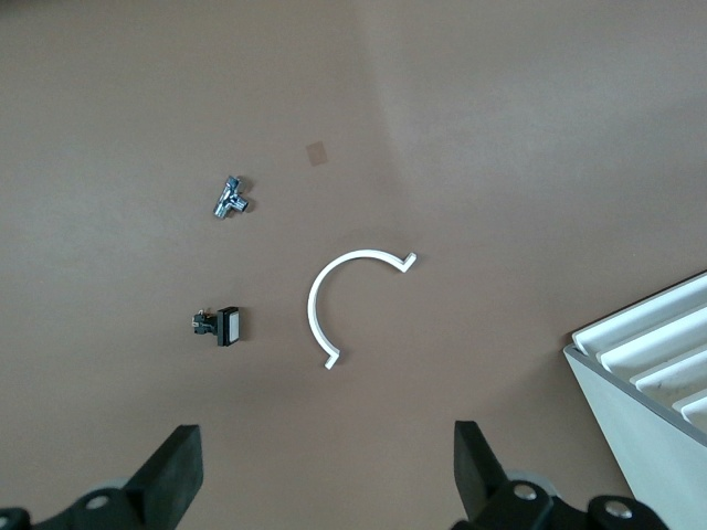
- Depth reading at the spot at <350, 428> (centimeters)? Roughly is fine. Tell me briefly.
- I'd estimate 62cm.
- Tell me how far into the scene the spot at <241, 515> sits, measured from the camera. I need it in centimeters. Roughly is fine. Tell me briefly.
- 64cm from the camera.
- Say the depth of the spot at <410, 240>. I need it in centimeters. Roughly is fine. Tell me briefly.
- 59cm, roughly.
- Could you work out the distance between the spot at <1, 382> and the spot at <350, 428> (centimeters)? Roughly is fine. Tell me briefly.
- Around 53cm.
